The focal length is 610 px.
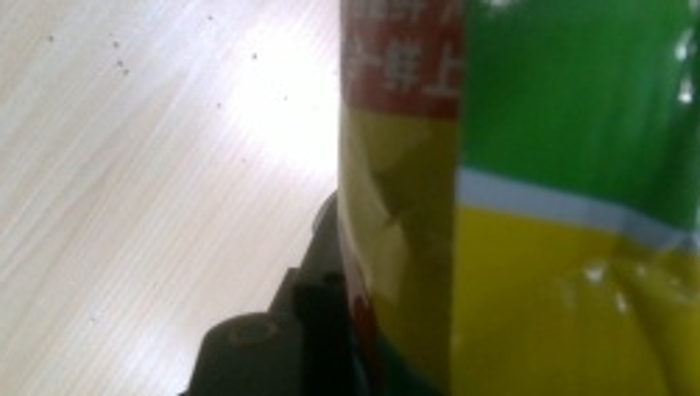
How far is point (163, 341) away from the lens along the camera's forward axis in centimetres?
35.8

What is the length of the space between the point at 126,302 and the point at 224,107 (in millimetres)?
109

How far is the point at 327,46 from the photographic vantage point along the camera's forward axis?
33.3 cm

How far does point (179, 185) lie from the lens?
29.6cm

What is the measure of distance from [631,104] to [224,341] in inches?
2.12

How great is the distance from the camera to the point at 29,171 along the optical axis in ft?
0.751

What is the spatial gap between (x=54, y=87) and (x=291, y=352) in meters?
0.181

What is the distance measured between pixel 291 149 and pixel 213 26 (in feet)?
0.354

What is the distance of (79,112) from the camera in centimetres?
23.1

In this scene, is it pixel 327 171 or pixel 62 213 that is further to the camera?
pixel 327 171

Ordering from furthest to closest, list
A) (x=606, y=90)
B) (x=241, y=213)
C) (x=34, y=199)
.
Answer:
1. (x=241, y=213)
2. (x=34, y=199)
3. (x=606, y=90)

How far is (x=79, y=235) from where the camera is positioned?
0.264 metres

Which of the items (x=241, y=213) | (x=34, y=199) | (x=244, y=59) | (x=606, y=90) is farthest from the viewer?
(x=241, y=213)

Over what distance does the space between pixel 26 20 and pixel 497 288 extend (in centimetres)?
19.5

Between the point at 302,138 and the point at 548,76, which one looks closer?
the point at 548,76

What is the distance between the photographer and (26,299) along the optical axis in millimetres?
261

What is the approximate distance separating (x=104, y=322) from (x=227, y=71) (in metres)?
0.135

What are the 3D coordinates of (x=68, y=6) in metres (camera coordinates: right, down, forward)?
(-0.090, -0.062, 0.209)

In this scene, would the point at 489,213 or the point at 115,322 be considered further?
the point at 115,322

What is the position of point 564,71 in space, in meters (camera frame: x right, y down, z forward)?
(0.018, -0.011, 0.049)

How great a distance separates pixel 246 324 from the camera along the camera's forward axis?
0.079 meters

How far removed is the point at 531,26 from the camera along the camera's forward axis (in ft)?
0.161

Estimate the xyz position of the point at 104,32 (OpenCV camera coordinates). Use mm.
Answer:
(-84, -58, 222)
